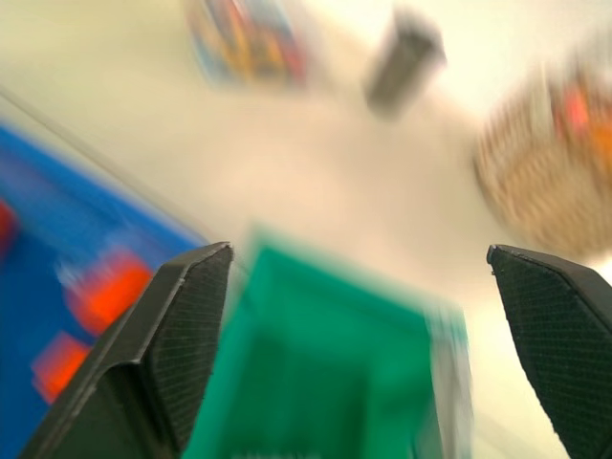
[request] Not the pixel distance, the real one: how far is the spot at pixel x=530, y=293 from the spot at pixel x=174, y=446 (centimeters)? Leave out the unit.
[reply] 8
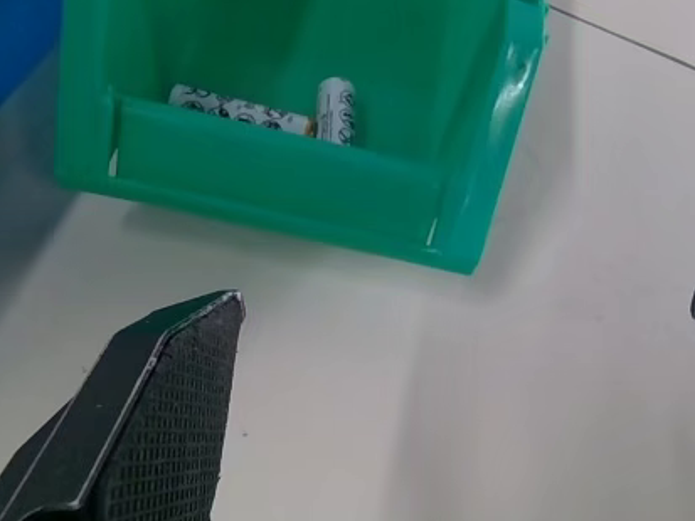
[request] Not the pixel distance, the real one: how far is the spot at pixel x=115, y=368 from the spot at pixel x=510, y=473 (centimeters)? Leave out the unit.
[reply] 15
